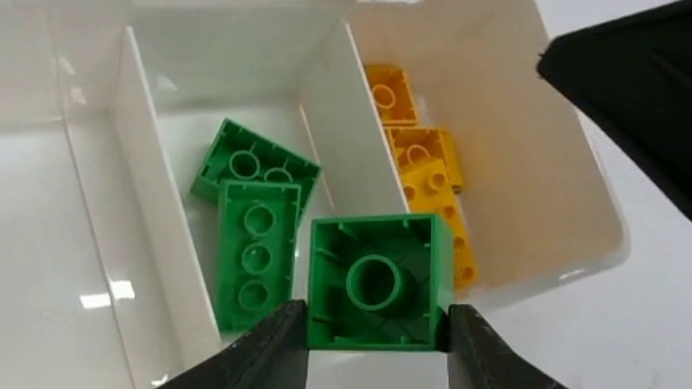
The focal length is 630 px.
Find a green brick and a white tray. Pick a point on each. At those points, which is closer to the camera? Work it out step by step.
Green brick: pixel (382, 279), depth ≈ 16.0 cm
White tray: pixel (68, 84), depth ≈ 23.9 cm
Comparison: 16.0 < 23.9
Answer: green brick
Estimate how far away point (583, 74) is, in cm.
18.2
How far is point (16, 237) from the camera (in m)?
0.242
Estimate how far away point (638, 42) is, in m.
0.171
